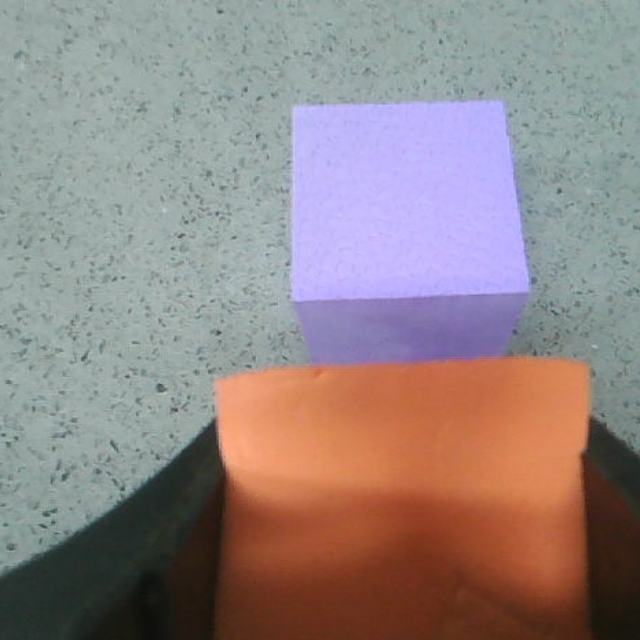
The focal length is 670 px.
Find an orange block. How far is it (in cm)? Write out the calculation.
Pixel: (406, 503)
Edges: (226, 509), (584, 509)
Apparent span = 584 - 226 = 358 px
Physical span: about 5.1 cm
Distance = focal length * physical span / apparent span = 670 * 5.1 / 358 = 9.5 cm
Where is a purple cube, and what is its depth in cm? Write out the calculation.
Pixel: (409, 262)
Edges: (292, 235), (520, 229)
Apparent span = sqrt((520 - 292)^2 + (235 - 229)^2) = 228 px
Physical span: about 6.0 cm
Distance = focal length * physical span / apparent span = 670 * 6.0 / 228 = 17.6 cm
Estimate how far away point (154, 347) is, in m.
0.225
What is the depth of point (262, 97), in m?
0.269
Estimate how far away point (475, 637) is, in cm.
9.3
